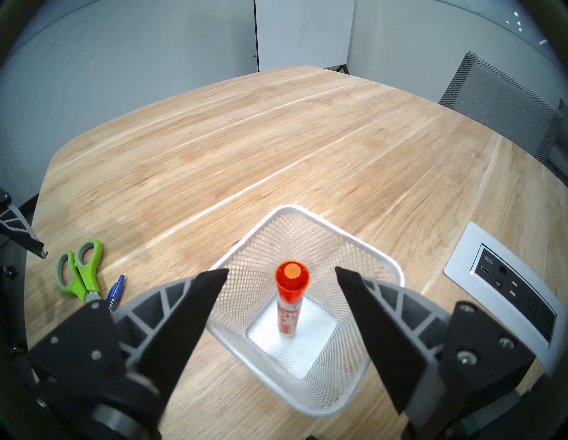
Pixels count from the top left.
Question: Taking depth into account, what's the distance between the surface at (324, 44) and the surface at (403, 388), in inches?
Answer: Best guess: 101.7 in.

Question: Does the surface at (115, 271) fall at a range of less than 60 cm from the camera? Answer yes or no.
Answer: yes

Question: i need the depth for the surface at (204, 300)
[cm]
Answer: Roughly 9.6 cm.

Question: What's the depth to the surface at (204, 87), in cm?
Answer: 64.4 cm.

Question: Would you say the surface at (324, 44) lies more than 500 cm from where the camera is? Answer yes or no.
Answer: no

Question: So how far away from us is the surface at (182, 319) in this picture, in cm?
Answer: 7.9 cm, roughly.

